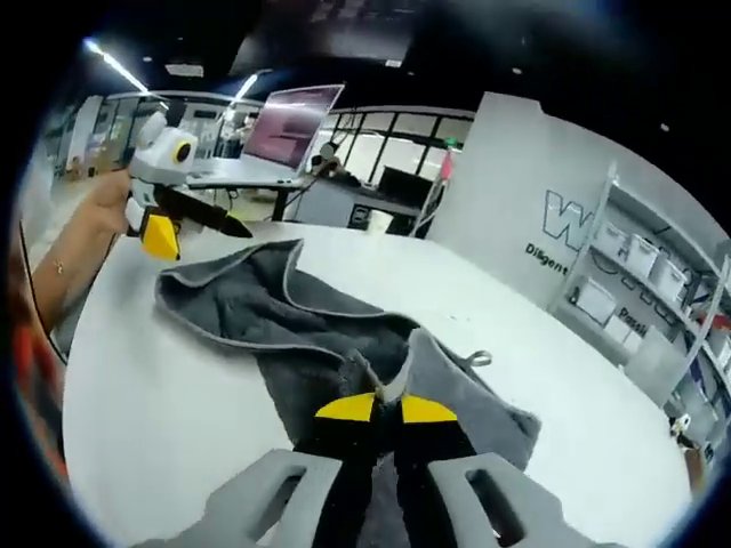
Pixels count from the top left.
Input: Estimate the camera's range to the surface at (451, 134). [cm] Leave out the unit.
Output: 314.8
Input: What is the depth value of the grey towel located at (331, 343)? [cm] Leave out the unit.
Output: 26.3
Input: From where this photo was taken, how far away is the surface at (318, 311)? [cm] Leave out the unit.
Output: 28.0
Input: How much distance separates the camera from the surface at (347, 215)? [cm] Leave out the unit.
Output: 218.5
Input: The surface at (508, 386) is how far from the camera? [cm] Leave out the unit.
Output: 30.5
